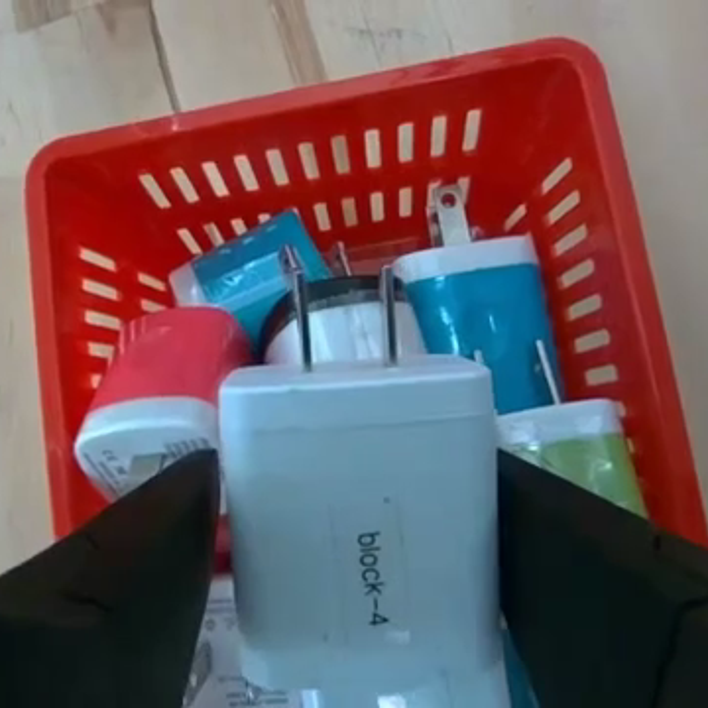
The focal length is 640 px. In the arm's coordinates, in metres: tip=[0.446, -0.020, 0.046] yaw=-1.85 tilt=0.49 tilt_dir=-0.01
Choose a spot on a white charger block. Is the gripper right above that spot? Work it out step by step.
White charger block: at (360, 500)
Spot straight below the gripper: (353, 471)
Error right in the image ~ 0.003 m
Error up in the image ~ -0.002 m
Image right, in the arm's axes = (cos(yaw), sin(yaw)) = (cos(-1.85), sin(-1.85)) = (-0.276, -0.961)
Image up, in the arm's axes = (-sin(yaw), cos(yaw)) = (0.961, -0.276)
Move = error right * image right + error up * image up = 0.003 * (-0.276, -0.961) + (-0.002) * (0.961, -0.276) = (-0.003, -0.002) m
Target = tip + move = (0.446, -0.020) + (-0.003, -0.002) = (0.443, -0.022) m
Length of the move = sqrt((-0.003)**2 + (-0.002)**2) = 0.004 m
Lined up (within 0.02 m)? 0.004 < 0.02, so yes
